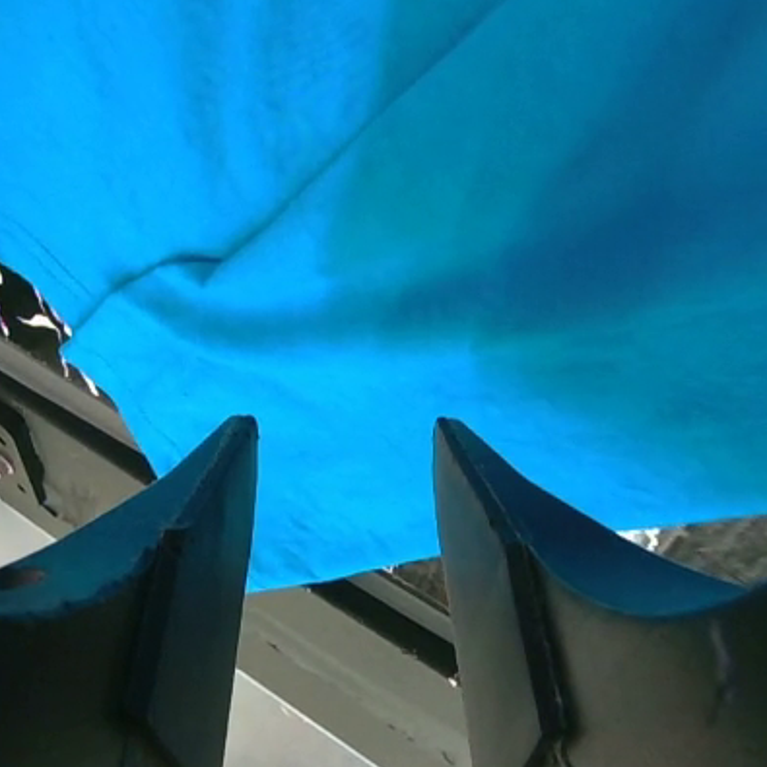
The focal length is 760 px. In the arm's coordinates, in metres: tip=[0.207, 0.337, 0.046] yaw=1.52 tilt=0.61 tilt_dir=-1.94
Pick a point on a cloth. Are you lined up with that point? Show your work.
Cloth: pixel (569, 158)
Going straight down, the gripper lands at: (409, 361)
Error right in the image ≈ 0.025 m
Error up in the image ≈ 0.053 m
Image right, in the arm's axes = (cos(yaw), sin(yaw)) = (cos(1.52), sin(1.52)) = (0.051, 0.999)
Image up, in the arm's axes = (-sin(yaw), cos(yaw)) = (-0.999, 0.051)
Move = error right * image right + error up * image up = 0.025 * (0.051, 0.999) + 0.053 * (-0.999, 0.051) = (-0.052, 0.028) m
Goal = tip + move = (0.207, 0.337) + (-0.052, 0.028) = (0.155, 0.365) m
Length of the move = sqrt((-0.052)^2 + 0.028^2) = 0.059 m
Lined up (within 0.02 m)? 0.059 >= 0.02, so no
